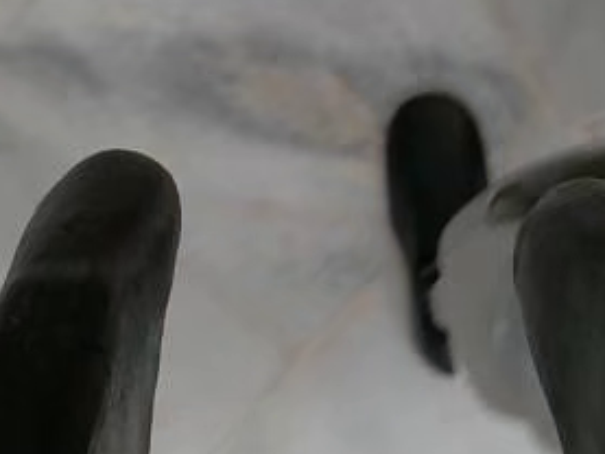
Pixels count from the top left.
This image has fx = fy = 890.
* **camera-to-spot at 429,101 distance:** 632mm
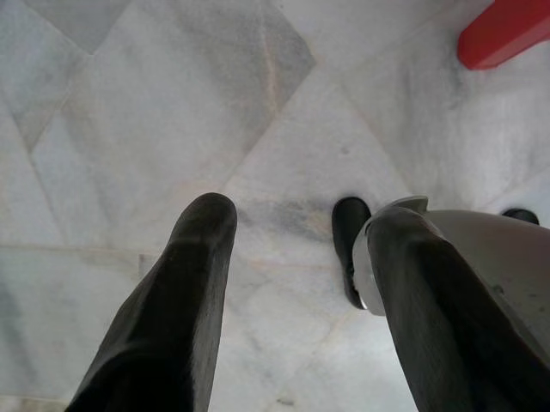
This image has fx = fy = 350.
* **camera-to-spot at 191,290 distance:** 63mm
